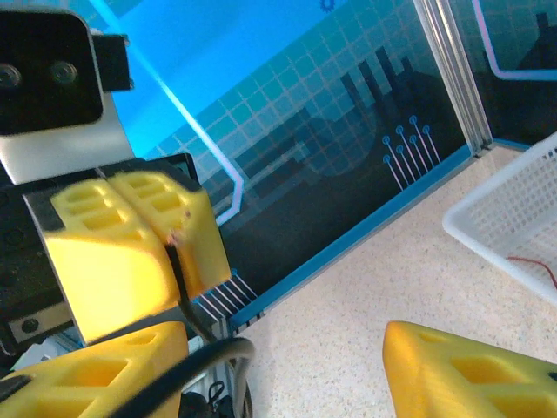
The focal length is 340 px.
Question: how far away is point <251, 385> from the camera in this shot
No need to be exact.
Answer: Estimated at 24 inches.

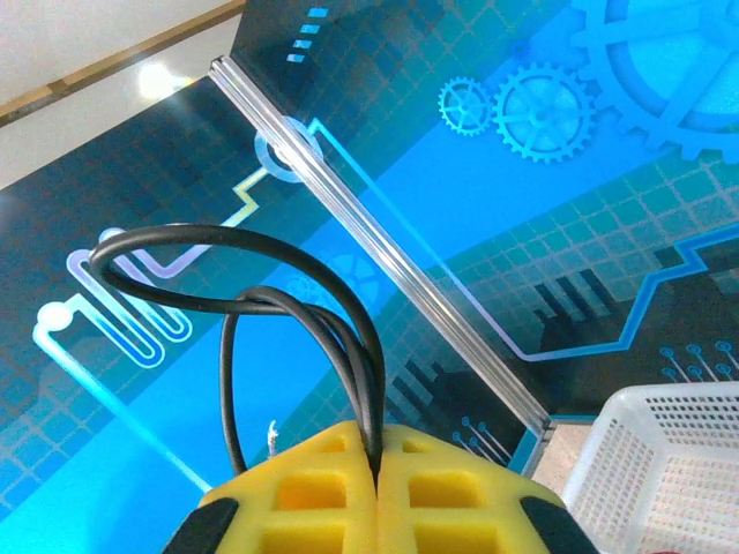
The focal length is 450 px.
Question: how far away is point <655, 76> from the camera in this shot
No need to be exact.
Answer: Estimated at 18 inches.

